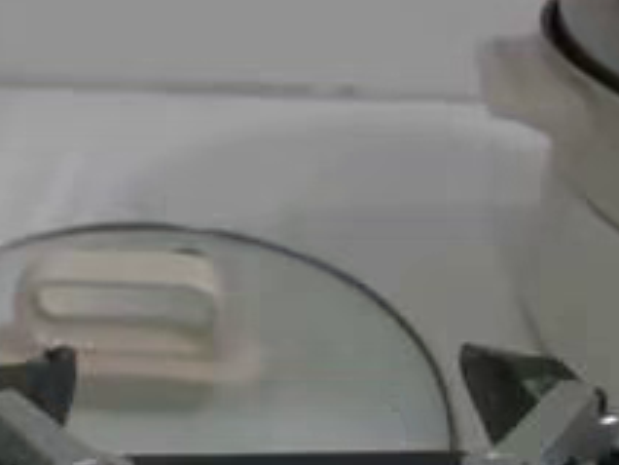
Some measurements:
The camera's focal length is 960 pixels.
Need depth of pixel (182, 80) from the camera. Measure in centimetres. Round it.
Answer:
approximately 73 centimetres
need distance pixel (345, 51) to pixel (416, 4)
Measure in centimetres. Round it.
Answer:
approximately 6 centimetres
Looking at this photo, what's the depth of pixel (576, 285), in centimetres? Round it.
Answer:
approximately 42 centimetres
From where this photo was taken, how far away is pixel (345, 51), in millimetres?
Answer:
approximately 727 millimetres
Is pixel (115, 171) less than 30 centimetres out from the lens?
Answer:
no
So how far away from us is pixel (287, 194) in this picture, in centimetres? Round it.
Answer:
approximately 60 centimetres
